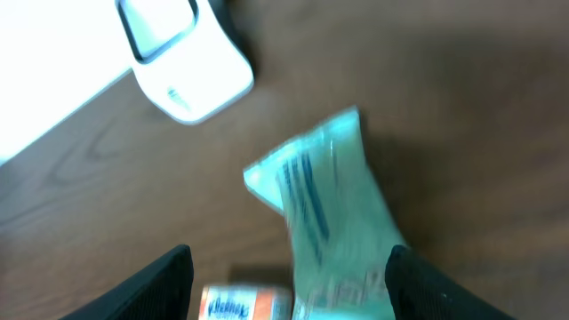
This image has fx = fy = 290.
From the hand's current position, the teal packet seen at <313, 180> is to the right.
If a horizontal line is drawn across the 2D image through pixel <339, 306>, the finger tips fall above it.
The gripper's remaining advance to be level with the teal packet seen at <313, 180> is 70 millimetres.
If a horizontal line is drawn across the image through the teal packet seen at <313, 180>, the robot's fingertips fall below it.
